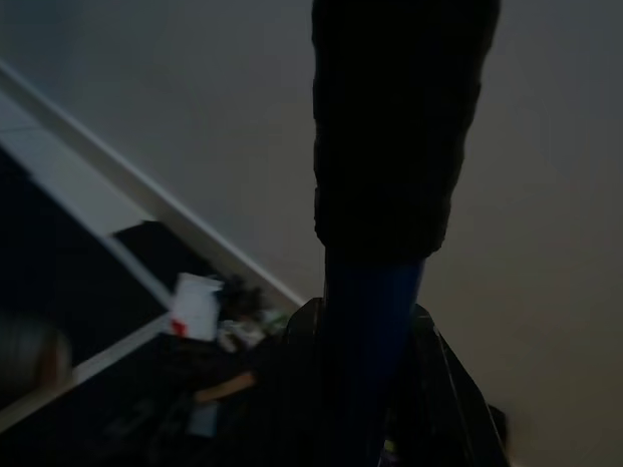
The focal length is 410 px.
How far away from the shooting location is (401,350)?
74 mm

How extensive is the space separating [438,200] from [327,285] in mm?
23

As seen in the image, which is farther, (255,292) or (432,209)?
(255,292)

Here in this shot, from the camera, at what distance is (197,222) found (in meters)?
1.051

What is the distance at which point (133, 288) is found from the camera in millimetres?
927

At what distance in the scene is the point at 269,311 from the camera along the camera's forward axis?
96.9cm

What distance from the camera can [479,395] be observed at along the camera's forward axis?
66 mm

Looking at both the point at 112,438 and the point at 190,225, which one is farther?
the point at 190,225

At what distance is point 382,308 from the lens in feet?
0.217

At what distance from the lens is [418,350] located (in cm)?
7.4

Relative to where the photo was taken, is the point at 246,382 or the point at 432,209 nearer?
the point at 432,209

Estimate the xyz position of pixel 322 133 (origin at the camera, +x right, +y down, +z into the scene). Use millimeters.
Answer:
(2, -16, 64)

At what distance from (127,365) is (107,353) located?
0.047 metres

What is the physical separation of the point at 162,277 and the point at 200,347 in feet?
0.720

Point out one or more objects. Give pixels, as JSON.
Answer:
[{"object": "black grip", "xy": [393, 141]}]

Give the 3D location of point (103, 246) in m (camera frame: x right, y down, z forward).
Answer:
(-0.497, 0.030, 0.983)

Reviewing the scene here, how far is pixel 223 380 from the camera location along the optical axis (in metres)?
0.832
